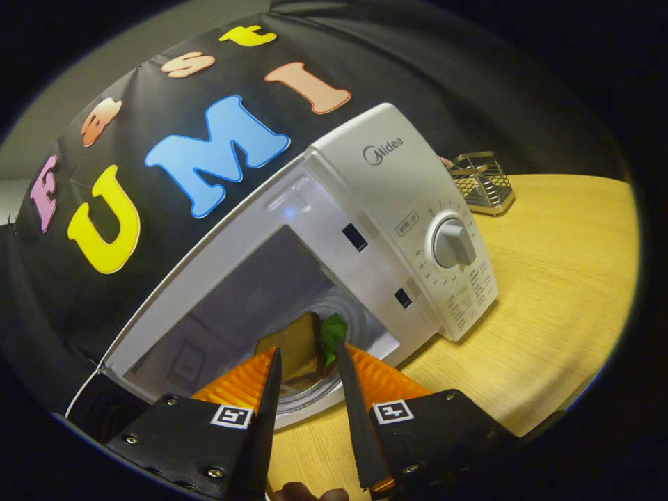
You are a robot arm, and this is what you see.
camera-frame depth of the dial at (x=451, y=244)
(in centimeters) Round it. approximately 15cm
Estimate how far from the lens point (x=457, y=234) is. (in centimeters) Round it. approximately 14cm
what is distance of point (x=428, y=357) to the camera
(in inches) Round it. approximately 8in
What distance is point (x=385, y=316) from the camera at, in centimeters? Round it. approximately 19cm
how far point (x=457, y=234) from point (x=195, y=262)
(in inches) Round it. approximately 7in
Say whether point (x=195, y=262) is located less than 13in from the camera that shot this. yes
